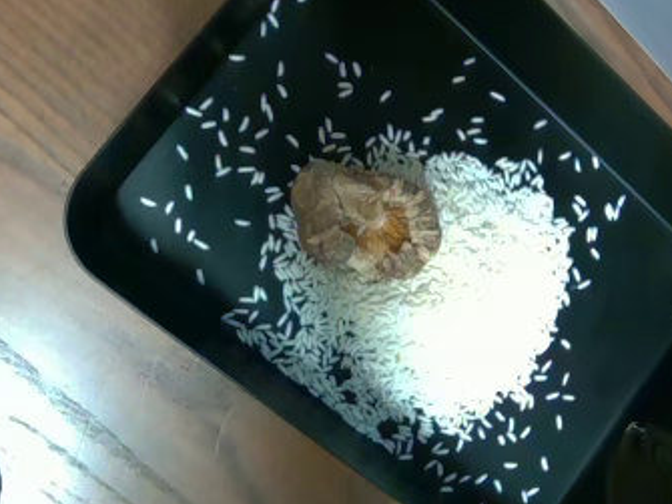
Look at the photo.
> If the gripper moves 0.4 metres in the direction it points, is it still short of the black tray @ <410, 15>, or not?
no
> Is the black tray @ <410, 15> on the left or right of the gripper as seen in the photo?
right
